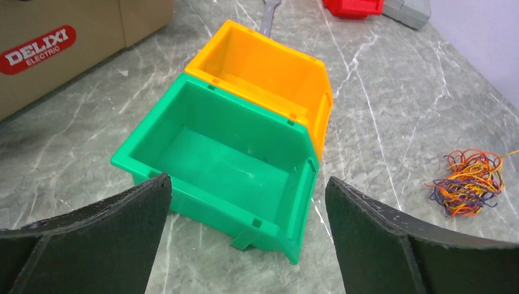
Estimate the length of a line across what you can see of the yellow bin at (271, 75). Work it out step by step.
Real span: about 17.9 cm
Edges: (211, 39), (328, 116)
Span in the image = sqrt((328 - 211)^2 + (116 - 39)^2) = 140 px
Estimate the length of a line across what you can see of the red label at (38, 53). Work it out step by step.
Real span: about 2.2 cm
Edges: (32, 39), (42, 61)
Span in the image = sqrt((42 - 32)^2 + (61 - 39)^2) = 24 px
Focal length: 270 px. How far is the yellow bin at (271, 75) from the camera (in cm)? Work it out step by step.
Distance from the camera = focal length * real span / span in the image = 270 * 17.9 / 140 = 34.5 cm
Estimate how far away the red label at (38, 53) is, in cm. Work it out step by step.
Distance from the camera = focal length * real span / span in the image = 270 * 2.2 / 24 = 24.8 cm
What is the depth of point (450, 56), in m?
0.645
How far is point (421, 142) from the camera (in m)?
0.437
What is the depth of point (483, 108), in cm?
55.2
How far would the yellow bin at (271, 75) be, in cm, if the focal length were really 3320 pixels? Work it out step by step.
Distance from the camera = focal length * real span / span in the image = 3320 * 17.9 / 140 = 424.5 cm
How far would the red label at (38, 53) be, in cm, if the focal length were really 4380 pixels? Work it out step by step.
Distance from the camera = focal length * real span / span in the image = 4380 * 2.2 / 24 = 401.5 cm
